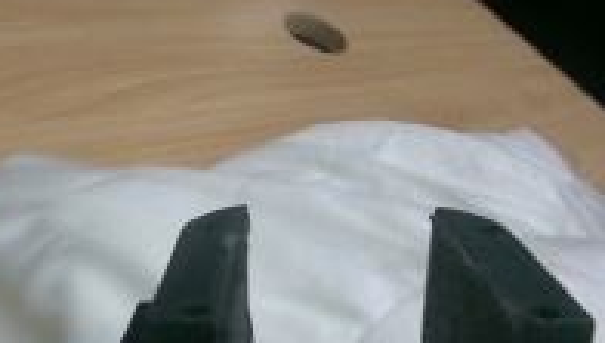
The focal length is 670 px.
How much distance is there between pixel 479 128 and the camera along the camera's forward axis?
49.3 cm

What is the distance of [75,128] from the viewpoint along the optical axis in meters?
0.33

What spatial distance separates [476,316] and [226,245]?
0.115 ft

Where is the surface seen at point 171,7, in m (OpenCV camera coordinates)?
(-0.088, -0.109, 0.461)

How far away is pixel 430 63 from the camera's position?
545 millimetres

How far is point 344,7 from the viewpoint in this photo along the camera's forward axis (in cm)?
56.5

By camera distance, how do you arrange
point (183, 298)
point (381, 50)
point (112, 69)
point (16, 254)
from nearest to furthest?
point (183, 298) → point (16, 254) → point (112, 69) → point (381, 50)

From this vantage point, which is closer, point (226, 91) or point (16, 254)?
point (16, 254)

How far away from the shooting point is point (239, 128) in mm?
385

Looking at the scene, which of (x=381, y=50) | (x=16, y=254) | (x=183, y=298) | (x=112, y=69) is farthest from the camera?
(x=381, y=50)

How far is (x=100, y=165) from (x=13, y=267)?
10.6cm

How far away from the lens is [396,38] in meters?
0.56

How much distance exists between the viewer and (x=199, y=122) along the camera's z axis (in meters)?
0.38

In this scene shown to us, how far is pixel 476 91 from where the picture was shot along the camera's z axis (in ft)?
1.76

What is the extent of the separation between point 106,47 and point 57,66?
1.48 inches

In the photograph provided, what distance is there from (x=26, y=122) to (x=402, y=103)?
0.26m

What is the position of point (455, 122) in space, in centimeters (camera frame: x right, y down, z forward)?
(10.8, -3.4, 48.9)

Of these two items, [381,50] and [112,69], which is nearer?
[112,69]

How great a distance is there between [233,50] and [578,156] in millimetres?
273

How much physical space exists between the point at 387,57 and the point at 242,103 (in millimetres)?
162

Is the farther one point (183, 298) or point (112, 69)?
point (112, 69)

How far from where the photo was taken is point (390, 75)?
503mm

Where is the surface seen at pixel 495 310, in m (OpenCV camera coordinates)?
(0.023, 0.017, 0.080)
